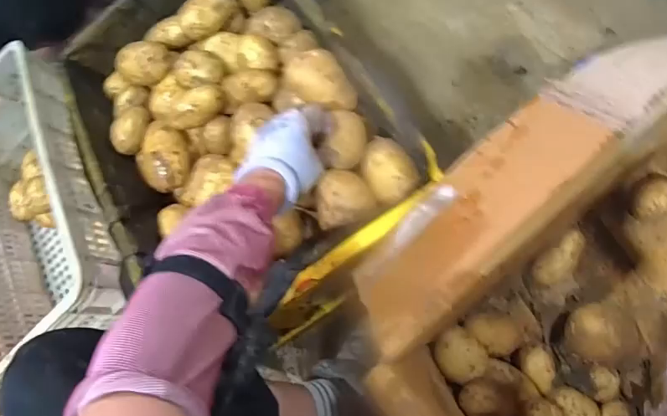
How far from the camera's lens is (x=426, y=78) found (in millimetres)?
798

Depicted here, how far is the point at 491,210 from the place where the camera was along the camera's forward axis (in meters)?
0.40

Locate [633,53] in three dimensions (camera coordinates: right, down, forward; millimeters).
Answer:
(280, -155, 414)

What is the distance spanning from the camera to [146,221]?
0.75 m

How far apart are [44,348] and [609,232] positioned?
0.71 m

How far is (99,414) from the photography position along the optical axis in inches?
9.19

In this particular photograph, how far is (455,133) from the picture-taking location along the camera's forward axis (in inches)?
30.48

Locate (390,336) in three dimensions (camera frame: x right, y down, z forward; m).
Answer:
(0.045, 0.101, 0.393)

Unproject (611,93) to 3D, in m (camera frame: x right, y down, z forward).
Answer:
(0.242, -0.108, 0.401)

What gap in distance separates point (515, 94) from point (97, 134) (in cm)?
65.8

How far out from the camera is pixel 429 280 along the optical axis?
397 millimetres

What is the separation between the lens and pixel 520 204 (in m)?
0.39

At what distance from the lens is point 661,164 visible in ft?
2.13

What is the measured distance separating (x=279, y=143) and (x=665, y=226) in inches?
21.72

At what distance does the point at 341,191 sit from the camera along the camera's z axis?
61.1cm

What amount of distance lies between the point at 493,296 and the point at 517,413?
0.621 ft
